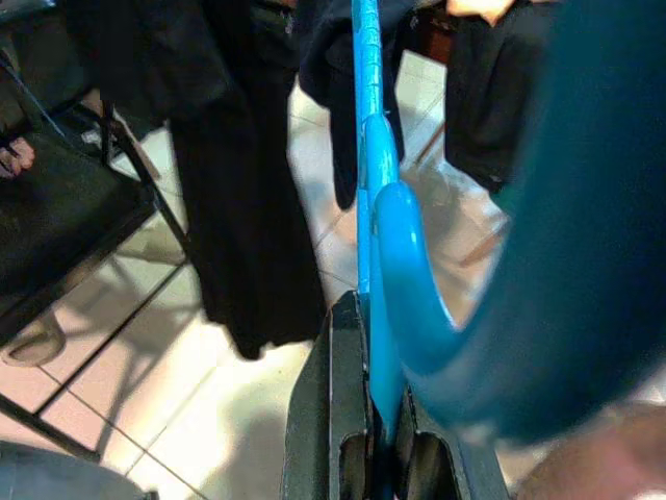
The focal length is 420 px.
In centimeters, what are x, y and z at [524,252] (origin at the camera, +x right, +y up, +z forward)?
(1.8, -0.1, 4.0)

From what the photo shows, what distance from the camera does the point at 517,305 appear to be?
0.04 m

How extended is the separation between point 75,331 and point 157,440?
14.40 inches

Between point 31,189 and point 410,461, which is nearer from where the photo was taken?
point 410,461

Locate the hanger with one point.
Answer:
(367, 156)

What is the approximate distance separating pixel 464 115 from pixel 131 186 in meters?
0.61

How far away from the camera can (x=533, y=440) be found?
4.5 centimetres

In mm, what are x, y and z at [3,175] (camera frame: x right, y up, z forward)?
(-635, 129, 809)

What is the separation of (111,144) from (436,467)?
2.837 ft

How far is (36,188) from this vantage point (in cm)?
80.5

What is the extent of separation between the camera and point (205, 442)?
0.86 meters

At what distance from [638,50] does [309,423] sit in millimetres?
60

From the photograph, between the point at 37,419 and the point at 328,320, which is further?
the point at 37,419

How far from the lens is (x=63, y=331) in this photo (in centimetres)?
102.6

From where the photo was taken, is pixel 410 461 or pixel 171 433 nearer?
pixel 410 461

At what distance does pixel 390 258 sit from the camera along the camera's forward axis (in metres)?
0.06

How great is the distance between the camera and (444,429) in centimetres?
6.2

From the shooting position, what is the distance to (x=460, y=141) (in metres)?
0.59
